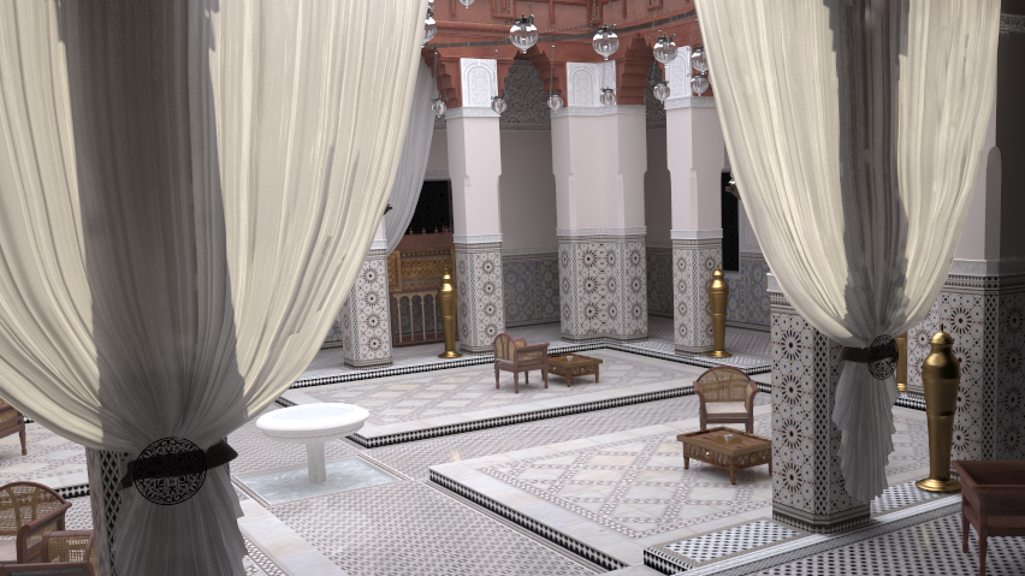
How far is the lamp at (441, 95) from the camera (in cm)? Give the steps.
Edge pixels: (436, 47), (436, 118)
Real span ≈ 36.1 cm
Span in the image = 118 - 47 = 71 px
Focal length ≈ 1070 px
Depth = focal length * real span / span in the image = 1070 * 36.1 / 71 = 544.0 cm
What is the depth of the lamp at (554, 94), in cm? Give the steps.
Edge pixels: (555, 44), (555, 111)
Real span ≈ 33.2 cm
Span in the image = 111 - 44 = 67 px
Depth = focal length * real span / span in the image = 1070 * 33.2 / 67 = 530.2 cm
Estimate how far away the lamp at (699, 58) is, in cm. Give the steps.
Edge pixels: (697, 21), (698, 96)
Real span ≈ 32.0 cm
Span in the image = sqrt((698 - 697)^2 + (96 - 21)^2) = 75 px
Depth = focal length * real span / span in the image = 1070 * 32.0 / 75 = 456.5 cm
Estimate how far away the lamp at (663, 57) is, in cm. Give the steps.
Edge pixels: (665, 32), (664, 101)
Real span ≈ 31.5 cm
Span in the image = sqrt((665 - 664)^2 + (101 - 32)^2) = 69 px
Depth = focal length * real span / span in the image = 1070 * 31.5 / 69 = 488.5 cm
